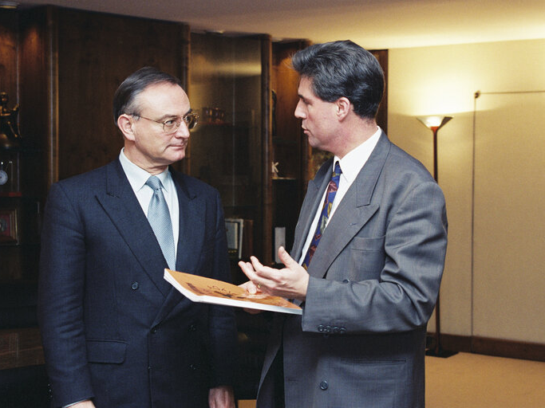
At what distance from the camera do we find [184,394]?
2014 mm

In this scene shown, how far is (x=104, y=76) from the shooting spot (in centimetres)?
517

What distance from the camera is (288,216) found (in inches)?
254

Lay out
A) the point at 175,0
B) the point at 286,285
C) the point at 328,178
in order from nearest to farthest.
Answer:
the point at 286,285 < the point at 328,178 < the point at 175,0

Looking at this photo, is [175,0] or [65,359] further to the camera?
[175,0]

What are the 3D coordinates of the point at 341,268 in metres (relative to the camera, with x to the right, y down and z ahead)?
(0.18, 0.17, 1.75)

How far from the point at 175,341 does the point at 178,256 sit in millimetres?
258

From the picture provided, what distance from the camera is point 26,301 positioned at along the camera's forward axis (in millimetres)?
3347

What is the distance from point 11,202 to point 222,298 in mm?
3874

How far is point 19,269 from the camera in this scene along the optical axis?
5.06 metres

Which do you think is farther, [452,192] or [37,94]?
[452,192]

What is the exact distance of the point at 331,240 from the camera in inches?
70.0

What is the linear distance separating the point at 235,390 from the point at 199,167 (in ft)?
9.95

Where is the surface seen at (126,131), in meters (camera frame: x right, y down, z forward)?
(-0.46, -0.23, 2.06)

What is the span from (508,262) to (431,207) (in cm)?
490

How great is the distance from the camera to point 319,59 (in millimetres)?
1845

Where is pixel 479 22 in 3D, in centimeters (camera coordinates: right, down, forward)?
(170, -149, 534)

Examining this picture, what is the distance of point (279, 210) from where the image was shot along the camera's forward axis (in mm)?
6457

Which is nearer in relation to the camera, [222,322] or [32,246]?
[222,322]

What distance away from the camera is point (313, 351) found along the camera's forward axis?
5.95 feet

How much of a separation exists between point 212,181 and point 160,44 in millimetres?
1267

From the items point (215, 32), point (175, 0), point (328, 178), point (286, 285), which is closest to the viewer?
point (286, 285)

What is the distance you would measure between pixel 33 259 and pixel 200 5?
7.50 ft
